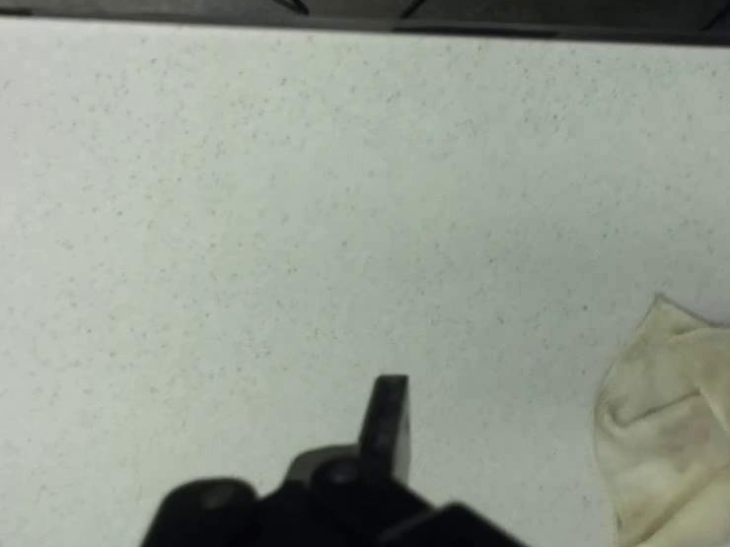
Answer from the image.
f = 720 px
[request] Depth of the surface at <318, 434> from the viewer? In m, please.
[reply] Maybe 0.454 metres.
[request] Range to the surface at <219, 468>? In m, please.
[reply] I'd estimate 0.470 metres.
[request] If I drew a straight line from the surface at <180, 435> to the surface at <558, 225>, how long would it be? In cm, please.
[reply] The distance is about 26.5 centimetres.
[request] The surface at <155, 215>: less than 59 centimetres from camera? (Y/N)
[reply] Y
